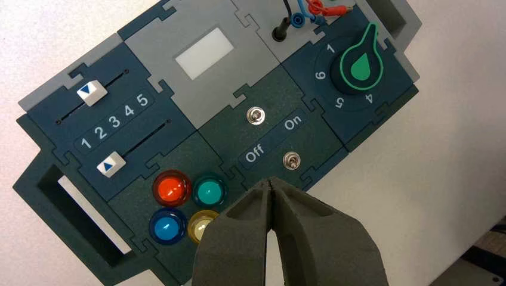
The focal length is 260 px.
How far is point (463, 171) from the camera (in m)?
0.362
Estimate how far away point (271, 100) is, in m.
0.234
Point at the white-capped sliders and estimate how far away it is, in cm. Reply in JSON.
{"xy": [92, 93], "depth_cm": 20.4}
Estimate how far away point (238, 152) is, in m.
0.230
